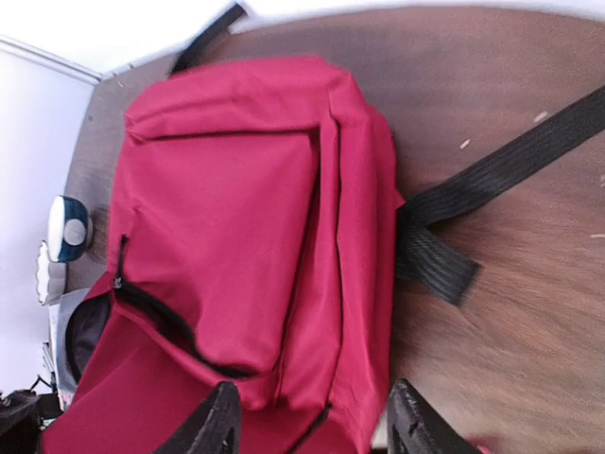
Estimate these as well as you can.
Query: If the robot was trying to centre the black strap at x=501, y=170, did its aim overshoot to the right?
Result: no
Query: Which side edge, left or right, could the black strap at x=501, y=170 reach with the shorter sideways trip?
Result: right
